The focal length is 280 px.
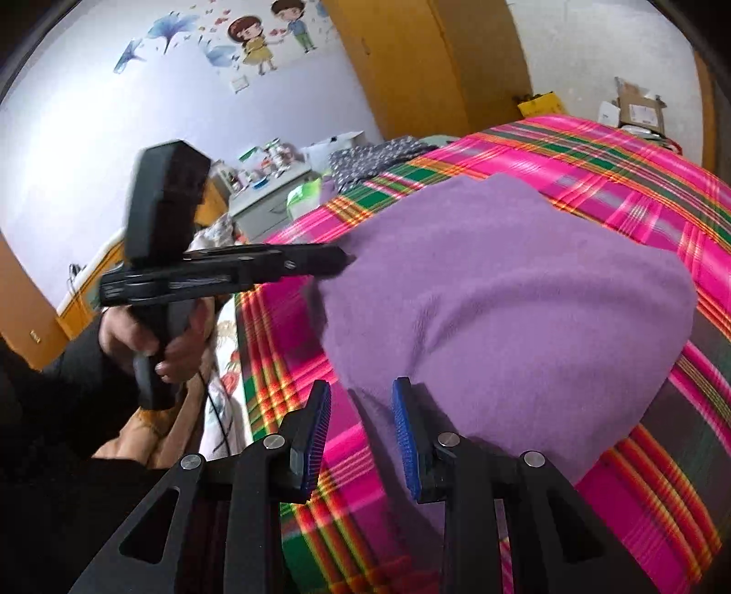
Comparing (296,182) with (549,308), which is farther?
(296,182)

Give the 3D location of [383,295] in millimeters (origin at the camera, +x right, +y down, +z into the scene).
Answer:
(11, -11, 165)

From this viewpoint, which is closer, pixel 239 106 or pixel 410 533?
pixel 410 533

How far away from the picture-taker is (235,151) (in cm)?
122.4

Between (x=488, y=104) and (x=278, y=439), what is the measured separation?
1.332 metres

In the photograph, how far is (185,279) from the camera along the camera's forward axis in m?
0.128

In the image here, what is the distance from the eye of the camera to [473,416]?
101mm

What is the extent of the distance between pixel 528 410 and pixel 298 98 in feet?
5.594

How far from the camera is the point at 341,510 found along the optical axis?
0.111m

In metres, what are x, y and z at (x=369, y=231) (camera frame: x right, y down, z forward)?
(0.004, -0.068, 0.223)

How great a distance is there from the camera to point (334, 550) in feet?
0.320

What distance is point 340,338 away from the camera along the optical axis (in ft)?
0.524

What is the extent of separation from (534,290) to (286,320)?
0.178 metres

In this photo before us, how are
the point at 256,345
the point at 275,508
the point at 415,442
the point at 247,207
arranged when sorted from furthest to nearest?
1. the point at 247,207
2. the point at 256,345
3. the point at 415,442
4. the point at 275,508

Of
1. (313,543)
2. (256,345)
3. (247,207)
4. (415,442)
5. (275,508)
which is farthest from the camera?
(247,207)

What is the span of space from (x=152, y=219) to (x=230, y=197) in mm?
1349

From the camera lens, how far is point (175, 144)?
116 mm

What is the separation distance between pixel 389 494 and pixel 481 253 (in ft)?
0.445

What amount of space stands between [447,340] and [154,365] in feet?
0.667

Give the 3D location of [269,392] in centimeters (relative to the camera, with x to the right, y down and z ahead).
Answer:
(-6.4, 5.3, 17.8)

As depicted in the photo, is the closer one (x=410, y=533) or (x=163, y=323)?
(x=410, y=533)

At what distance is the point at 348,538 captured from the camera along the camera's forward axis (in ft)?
0.330

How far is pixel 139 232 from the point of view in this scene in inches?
4.97
